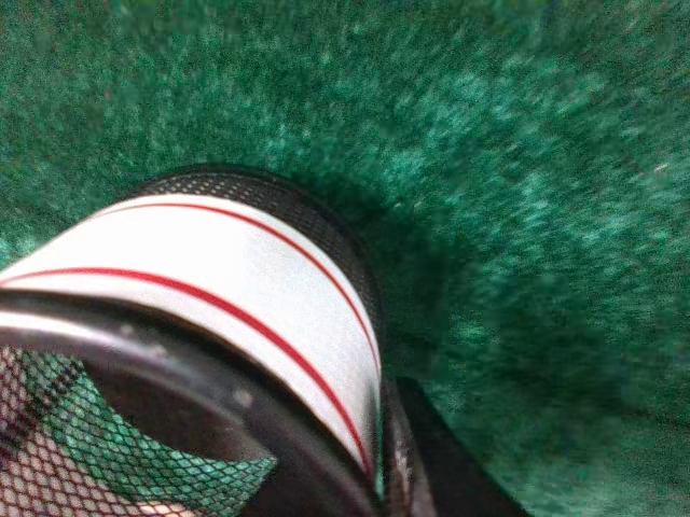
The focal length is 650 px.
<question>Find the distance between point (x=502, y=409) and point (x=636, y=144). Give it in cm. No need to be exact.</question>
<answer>9 centimetres</answer>
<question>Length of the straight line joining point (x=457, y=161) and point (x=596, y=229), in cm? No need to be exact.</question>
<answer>5 centimetres</answer>
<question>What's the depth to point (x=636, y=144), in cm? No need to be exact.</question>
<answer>19 centimetres</answer>
